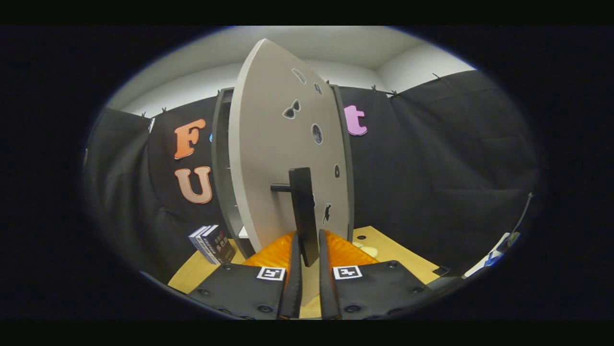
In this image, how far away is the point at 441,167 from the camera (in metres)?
0.871

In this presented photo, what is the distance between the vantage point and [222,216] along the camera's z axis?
90.5 centimetres

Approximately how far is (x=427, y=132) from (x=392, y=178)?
54.7cm

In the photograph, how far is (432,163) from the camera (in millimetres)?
943

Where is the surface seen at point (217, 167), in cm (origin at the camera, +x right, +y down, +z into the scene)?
(-27.3, -4.0, 40.4)

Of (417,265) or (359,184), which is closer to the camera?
(417,265)

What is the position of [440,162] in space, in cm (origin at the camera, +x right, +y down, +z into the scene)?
(97.4, -14.3, 87.9)

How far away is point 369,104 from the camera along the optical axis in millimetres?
1127

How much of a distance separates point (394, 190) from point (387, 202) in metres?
0.127

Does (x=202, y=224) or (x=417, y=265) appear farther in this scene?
(x=202, y=224)

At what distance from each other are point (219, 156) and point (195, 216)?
797 mm

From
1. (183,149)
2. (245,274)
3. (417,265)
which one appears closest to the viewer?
(245,274)

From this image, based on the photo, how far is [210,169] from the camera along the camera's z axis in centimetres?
86.3

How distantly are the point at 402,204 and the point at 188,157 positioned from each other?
5.649 feet

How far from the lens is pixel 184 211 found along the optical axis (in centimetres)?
84.8

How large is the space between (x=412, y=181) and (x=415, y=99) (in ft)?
2.725

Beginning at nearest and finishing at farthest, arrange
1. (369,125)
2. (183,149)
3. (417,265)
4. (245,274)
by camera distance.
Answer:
1. (245,274)
2. (417,265)
3. (183,149)
4. (369,125)

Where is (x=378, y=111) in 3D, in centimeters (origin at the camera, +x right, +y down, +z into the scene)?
(57.6, -65.7, 113.5)

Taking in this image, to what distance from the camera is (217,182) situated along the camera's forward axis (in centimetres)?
41.0

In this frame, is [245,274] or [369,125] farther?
[369,125]

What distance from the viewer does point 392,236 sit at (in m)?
1.224

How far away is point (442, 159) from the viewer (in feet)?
2.805

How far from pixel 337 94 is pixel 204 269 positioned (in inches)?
43.06
